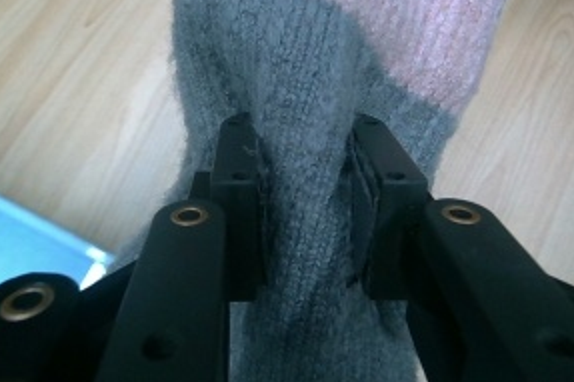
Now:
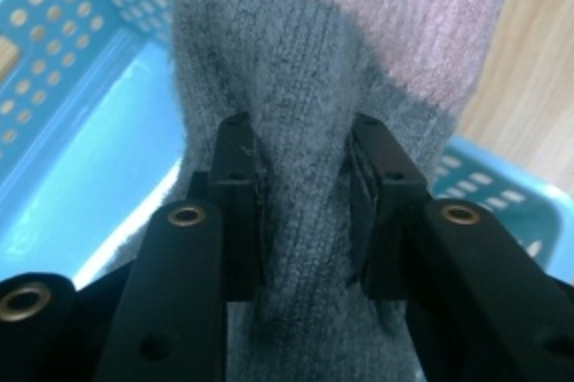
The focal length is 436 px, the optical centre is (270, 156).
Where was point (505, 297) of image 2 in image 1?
on the gripper
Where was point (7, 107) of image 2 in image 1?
out of view
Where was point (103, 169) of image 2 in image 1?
out of view
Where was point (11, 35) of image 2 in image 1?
out of view
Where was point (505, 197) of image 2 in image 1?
hidden
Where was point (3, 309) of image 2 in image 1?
on the gripper
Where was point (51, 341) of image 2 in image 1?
on the gripper
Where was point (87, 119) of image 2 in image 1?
out of view
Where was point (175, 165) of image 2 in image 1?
out of view
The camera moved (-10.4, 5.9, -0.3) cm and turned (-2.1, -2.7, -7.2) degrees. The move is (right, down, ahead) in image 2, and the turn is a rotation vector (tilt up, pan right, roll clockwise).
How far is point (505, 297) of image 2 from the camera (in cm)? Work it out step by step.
Match in image 1: it moves with the camera, so can't triangulate
Depth: about 5.7 cm
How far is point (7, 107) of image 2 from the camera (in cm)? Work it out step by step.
Match in image 1: out of view, so can't triangulate
Depth: about 25.5 cm
